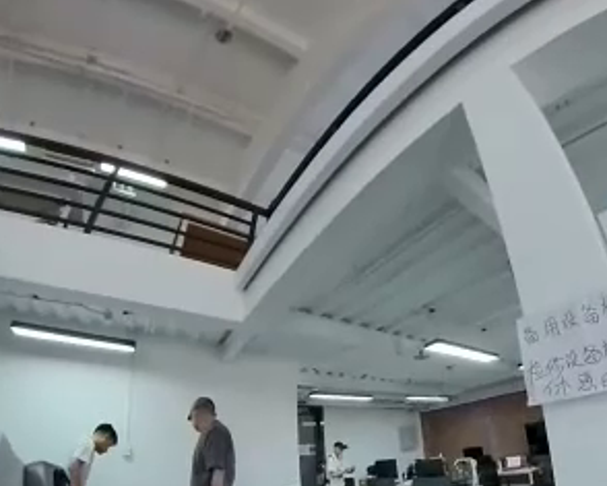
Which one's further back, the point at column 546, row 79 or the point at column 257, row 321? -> The point at column 257, row 321.
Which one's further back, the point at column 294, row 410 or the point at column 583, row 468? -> The point at column 294, row 410.
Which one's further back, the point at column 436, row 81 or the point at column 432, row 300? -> The point at column 432, row 300.
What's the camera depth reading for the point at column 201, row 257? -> 3.07 m.
